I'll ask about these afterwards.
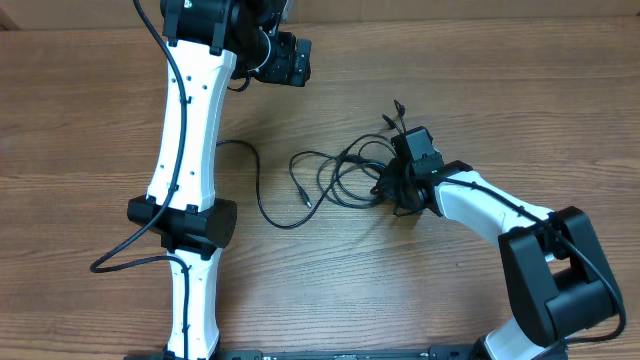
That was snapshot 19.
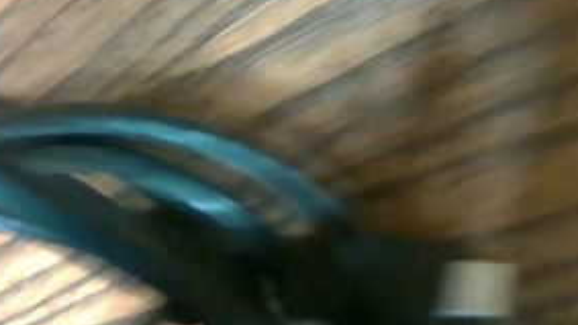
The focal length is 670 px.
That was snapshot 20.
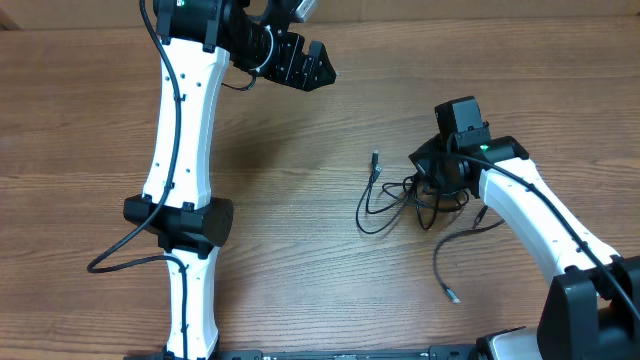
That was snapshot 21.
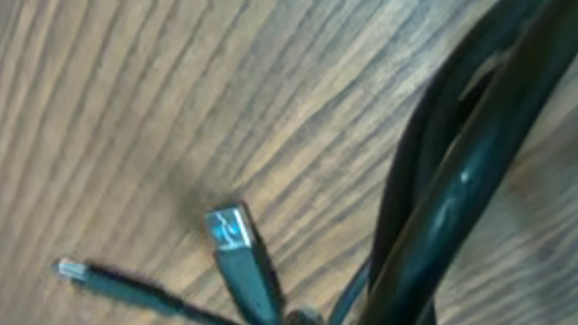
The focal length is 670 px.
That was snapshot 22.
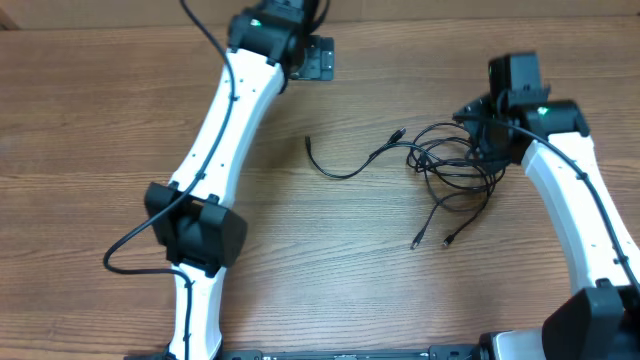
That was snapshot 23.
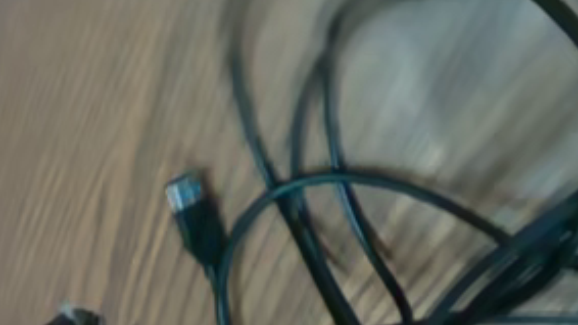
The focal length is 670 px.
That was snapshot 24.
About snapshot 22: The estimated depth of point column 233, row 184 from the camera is 20.9 cm.
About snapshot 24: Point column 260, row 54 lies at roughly 26.6 cm from the camera.
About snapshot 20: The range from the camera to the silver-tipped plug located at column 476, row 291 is 8.3 cm.
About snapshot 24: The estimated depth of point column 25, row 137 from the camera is 33.5 cm.
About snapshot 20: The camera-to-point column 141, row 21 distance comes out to 9.8 cm.
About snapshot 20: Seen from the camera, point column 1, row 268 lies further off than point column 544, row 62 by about 5.4 cm.
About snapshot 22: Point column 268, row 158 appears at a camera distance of 19.9 cm.
